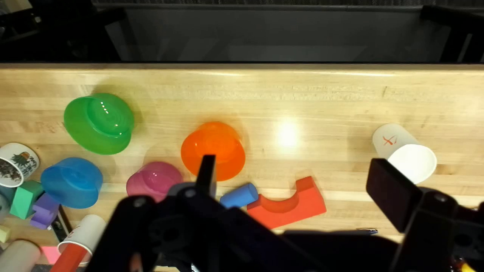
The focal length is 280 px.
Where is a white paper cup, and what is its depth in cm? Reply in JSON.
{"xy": [17, 155], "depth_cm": 56.1}
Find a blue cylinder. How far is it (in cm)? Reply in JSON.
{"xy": [237, 198], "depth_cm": 56.9}
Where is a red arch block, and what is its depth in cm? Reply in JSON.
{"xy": [274, 214], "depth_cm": 58.2}
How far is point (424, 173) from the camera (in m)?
0.437
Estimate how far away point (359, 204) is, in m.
0.607
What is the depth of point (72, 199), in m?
0.622
